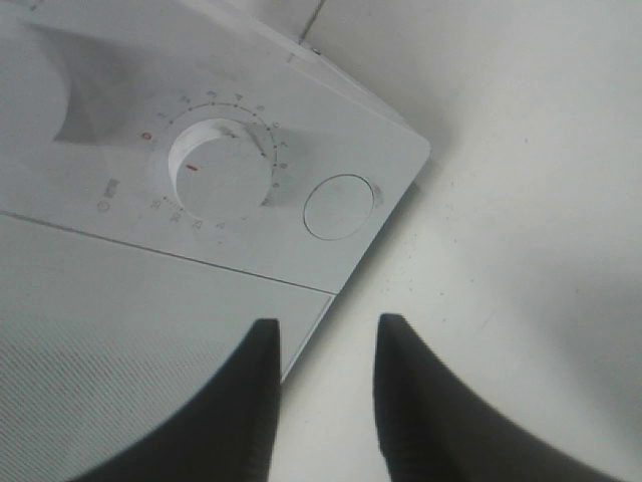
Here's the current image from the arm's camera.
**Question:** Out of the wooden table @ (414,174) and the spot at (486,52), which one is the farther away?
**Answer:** not in this picture

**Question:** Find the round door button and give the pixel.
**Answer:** (337,206)

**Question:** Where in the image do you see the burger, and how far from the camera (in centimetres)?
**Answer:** not in view

